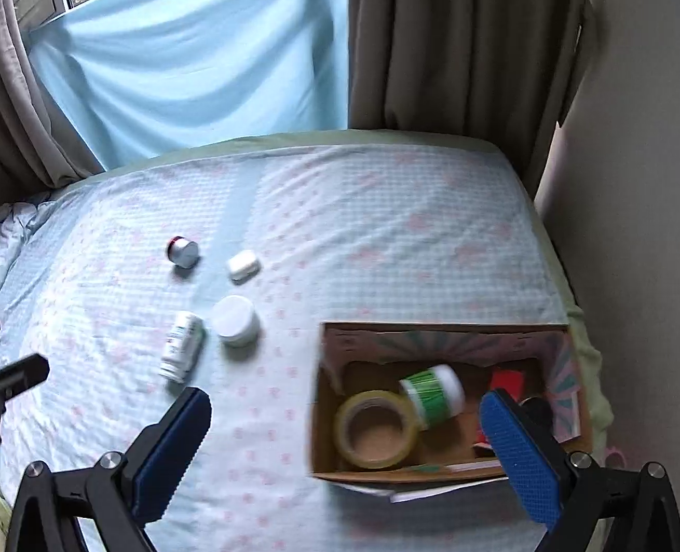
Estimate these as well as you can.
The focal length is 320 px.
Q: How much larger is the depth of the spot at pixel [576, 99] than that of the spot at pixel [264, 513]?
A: 21 centimetres
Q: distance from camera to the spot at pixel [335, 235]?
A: 56 centimetres
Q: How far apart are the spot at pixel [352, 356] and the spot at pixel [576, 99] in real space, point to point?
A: 79 centimetres
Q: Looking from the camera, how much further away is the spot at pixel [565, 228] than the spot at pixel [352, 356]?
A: 28 centimetres
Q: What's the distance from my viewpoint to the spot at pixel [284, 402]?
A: 40 centimetres
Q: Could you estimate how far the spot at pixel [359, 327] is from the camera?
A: 35 centimetres
